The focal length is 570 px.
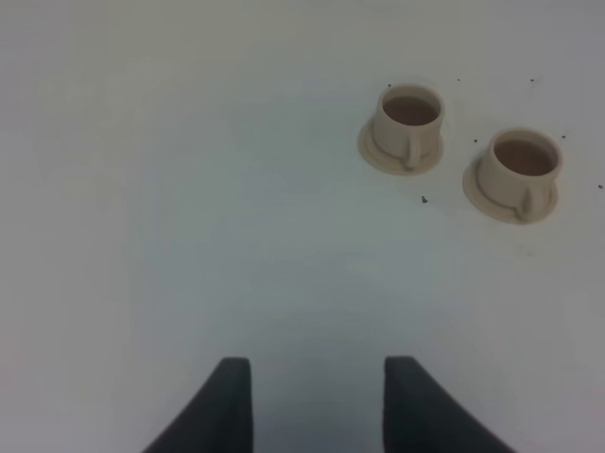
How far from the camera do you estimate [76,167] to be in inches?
18.77

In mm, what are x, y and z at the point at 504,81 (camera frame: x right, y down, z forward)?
(186, -141, 546)

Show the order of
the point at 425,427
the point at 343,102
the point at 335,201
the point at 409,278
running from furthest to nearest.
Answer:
1. the point at 343,102
2. the point at 335,201
3. the point at 409,278
4. the point at 425,427

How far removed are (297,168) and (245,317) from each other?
143 millimetres

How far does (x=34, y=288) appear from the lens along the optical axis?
16.16 inches

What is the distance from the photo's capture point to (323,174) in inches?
18.73

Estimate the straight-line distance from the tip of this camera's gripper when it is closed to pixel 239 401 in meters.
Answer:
0.024

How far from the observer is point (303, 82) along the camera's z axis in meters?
0.541

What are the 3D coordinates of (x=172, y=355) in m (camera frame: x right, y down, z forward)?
(-0.090, 0.083, 0.382)

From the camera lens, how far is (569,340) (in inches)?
15.41

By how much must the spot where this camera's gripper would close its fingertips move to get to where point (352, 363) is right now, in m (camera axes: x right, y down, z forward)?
(0.026, 0.058, 0.254)

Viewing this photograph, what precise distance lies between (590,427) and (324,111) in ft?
1.059

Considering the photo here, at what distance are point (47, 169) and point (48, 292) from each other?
0.119m

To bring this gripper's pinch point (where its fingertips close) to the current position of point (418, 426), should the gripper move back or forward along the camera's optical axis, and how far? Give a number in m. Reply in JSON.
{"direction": "back", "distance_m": 0.027}

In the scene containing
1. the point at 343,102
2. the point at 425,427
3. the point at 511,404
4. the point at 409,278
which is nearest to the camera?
the point at 425,427

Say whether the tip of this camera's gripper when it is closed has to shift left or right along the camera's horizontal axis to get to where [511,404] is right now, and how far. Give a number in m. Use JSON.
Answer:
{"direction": "right", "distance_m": 0.125}

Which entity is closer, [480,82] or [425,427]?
[425,427]

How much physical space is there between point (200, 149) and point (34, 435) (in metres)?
0.250

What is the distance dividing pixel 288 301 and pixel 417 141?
0.162 m

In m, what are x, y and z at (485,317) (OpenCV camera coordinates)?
(0.123, 0.061, 0.400)

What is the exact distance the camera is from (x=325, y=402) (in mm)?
363

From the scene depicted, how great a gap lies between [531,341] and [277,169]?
234 millimetres

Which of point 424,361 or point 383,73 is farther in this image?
point 383,73

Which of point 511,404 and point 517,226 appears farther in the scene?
point 517,226

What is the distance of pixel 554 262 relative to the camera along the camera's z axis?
1.406 ft

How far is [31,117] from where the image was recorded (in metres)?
0.510

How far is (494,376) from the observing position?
14.76 inches
